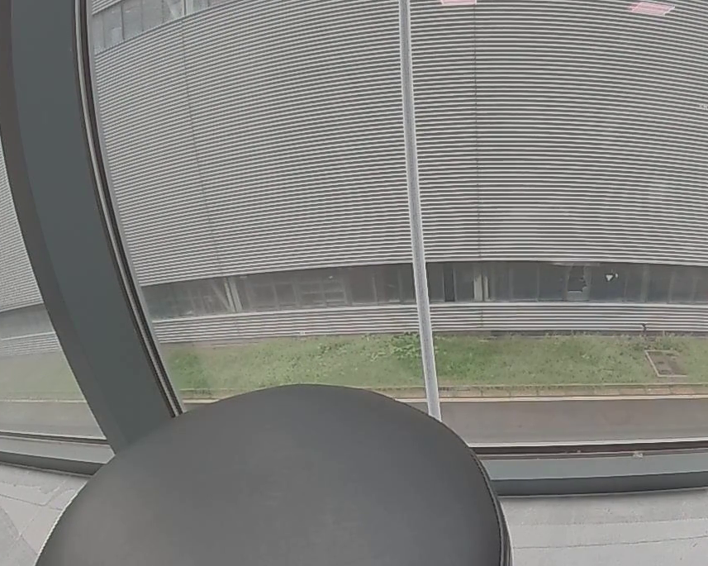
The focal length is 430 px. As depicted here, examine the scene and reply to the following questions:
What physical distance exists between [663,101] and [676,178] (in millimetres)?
123

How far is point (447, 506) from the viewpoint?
0.217 meters

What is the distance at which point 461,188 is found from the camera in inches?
26.32

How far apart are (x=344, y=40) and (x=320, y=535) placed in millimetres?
669

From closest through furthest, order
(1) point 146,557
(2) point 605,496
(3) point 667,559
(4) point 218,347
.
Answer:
(1) point 146,557 < (3) point 667,559 < (2) point 605,496 < (4) point 218,347

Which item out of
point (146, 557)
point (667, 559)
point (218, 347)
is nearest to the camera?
point (146, 557)

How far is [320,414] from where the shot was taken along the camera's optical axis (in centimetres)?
32.2

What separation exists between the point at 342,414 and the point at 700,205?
25.40 inches

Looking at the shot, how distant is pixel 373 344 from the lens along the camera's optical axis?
0.797 metres

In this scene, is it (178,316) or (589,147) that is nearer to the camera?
(589,147)

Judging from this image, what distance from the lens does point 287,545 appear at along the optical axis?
21.4 centimetres

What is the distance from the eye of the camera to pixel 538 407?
2.422ft

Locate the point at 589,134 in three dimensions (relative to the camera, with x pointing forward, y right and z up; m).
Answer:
(0.583, 0.334, 0.242)

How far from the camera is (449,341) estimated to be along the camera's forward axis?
29.61 inches

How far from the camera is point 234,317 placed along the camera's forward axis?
86.4 centimetres

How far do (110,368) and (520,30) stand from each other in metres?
0.917

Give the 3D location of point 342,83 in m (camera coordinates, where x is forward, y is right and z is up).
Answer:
(0.675, -0.031, 0.309)

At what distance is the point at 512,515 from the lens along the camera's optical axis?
68.2 centimetres

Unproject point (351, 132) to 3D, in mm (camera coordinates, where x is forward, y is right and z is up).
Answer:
(693, -11, 235)

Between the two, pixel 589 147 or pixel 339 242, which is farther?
pixel 339 242

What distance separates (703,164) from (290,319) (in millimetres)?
763

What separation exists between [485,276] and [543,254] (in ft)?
0.337
